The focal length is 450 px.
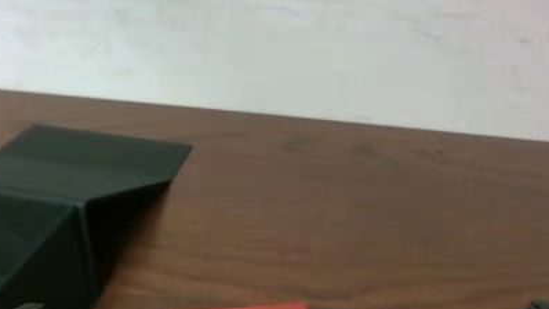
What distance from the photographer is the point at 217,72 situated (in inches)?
22.98

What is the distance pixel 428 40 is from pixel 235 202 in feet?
1.036

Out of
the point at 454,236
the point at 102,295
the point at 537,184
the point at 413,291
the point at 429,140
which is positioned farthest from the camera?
the point at 429,140

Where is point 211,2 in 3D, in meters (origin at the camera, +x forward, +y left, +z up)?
(0.543, 0.075, 0.182)

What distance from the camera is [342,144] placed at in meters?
0.561

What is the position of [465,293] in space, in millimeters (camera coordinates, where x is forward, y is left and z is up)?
(349, -150, -109)

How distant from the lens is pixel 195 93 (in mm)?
599

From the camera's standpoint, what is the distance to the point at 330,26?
550 mm

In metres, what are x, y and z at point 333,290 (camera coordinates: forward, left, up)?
(0.339, -0.045, -0.104)

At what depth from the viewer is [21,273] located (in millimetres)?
221

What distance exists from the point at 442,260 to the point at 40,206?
0.314 m

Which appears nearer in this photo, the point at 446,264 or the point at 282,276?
the point at 282,276

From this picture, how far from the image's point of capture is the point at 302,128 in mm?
588

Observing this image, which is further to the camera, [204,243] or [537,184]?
[537,184]

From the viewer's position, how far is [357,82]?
0.581 m

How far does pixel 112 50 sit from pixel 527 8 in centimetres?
50.7

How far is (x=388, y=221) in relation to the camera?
426 millimetres

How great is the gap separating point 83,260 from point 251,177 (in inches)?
8.56

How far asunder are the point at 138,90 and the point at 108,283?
337 mm

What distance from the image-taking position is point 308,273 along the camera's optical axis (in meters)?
0.352

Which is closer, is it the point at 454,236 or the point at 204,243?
the point at 204,243

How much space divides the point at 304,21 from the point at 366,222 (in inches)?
10.33

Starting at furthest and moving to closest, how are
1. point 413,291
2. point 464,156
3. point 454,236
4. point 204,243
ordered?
point 464,156, point 454,236, point 204,243, point 413,291
